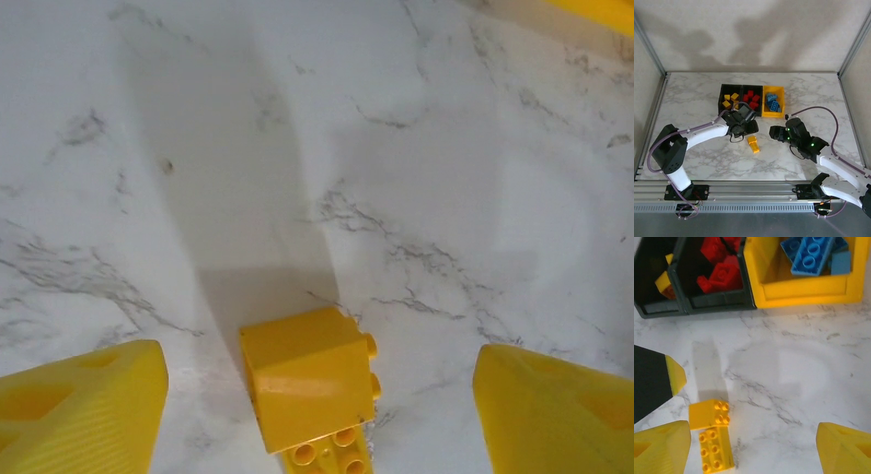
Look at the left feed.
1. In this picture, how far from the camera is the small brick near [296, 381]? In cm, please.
Around 13.6 cm.
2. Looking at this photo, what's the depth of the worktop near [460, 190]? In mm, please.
Around 178 mm.
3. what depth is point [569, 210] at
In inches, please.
Around 7.8 in.
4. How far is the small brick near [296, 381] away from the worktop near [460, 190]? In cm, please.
Around 10.2 cm.
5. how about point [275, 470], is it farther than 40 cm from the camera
No.
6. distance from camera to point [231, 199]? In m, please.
Around 0.150 m.
